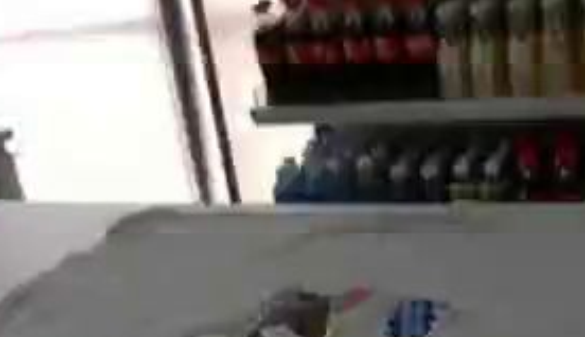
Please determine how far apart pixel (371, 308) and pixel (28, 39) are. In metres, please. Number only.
2.6

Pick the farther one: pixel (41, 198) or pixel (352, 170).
pixel (41, 198)

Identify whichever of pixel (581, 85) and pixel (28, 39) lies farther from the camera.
pixel (28, 39)

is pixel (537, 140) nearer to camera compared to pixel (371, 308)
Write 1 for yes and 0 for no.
0

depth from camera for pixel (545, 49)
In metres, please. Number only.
1.2

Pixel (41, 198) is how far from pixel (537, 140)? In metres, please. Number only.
2.4

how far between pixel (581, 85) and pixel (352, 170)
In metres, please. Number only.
0.6

